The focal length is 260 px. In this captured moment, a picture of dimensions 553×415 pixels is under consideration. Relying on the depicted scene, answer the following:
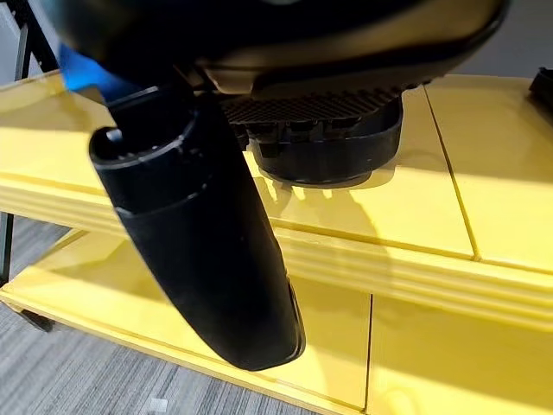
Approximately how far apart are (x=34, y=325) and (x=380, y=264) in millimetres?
1017

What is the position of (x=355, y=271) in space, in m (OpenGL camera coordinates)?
(0.057, -0.039, -0.184)

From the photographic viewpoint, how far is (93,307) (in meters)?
0.617

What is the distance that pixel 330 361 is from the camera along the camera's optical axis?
48.4 cm

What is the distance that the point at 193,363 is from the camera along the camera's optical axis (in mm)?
506

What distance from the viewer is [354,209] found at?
0.196m

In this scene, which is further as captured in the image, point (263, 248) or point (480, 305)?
point (480, 305)

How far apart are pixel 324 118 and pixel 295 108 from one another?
0.037ft

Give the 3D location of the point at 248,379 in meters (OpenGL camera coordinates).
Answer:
(-0.047, -0.296, -0.474)

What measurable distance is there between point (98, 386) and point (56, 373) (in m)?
0.136

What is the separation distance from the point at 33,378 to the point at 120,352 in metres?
0.219

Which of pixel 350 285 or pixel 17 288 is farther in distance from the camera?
pixel 17 288

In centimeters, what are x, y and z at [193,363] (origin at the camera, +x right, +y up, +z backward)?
(-15.5, -28.5, -50.5)

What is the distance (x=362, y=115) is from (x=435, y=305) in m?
0.160

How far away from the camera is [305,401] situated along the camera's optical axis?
0.441 meters

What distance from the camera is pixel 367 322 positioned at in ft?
1.736

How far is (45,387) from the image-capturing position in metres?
0.655

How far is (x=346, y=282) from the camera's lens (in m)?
0.192

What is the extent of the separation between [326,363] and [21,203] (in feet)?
1.648

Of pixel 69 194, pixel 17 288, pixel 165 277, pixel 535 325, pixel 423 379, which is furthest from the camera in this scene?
pixel 17 288

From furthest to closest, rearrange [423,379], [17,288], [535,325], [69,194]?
1. [17,288]
2. [423,379]
3. [69,194]
4. [535,325]

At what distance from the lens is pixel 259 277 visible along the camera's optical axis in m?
0.074
